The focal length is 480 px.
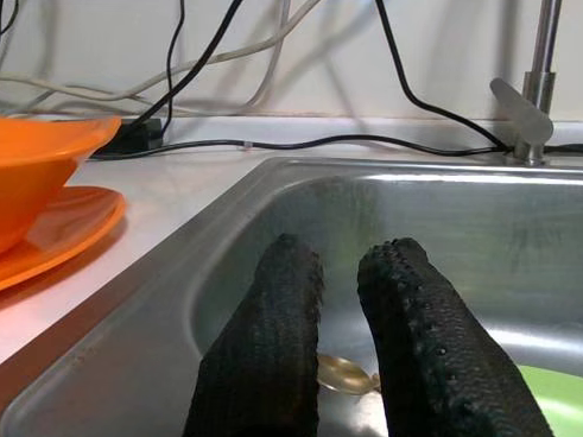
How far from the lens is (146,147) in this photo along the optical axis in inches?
21.30

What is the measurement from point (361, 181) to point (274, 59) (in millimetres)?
191

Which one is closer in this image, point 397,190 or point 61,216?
point 61,216

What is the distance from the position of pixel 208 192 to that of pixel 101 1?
1.065 ft

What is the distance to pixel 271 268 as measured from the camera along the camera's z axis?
0.293 ft

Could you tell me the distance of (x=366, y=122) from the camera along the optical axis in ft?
1.789

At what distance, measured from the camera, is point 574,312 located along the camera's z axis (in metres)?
0.449

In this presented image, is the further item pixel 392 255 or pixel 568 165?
pixel 568 165

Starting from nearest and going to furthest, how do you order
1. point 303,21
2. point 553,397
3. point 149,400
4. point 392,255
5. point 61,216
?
point 392,255 → point 149,400 → point 61,216 → point 553,397 → point 303,21

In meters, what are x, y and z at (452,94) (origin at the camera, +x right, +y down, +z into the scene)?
(0.182, -0.140, 0.524)

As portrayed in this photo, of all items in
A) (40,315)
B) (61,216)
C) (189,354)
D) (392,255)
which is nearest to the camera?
(392,255)

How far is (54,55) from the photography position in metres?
0.590

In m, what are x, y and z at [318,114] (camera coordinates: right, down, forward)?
(0.033, -0.123, 0.560)

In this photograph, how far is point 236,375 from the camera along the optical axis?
6.4 centimetres

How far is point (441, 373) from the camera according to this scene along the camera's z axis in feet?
0.204

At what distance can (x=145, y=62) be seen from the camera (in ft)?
1.853

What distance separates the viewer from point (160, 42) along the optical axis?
0.557m

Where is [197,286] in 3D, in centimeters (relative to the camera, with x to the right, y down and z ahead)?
(-4.6, 3.3, 23.4)

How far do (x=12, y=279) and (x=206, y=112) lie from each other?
0.408 meters

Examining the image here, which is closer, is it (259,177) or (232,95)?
(259,177)

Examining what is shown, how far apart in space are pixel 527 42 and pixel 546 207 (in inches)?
7.34

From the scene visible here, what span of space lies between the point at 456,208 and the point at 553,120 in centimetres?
17.9

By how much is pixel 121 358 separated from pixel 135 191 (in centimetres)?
25.2
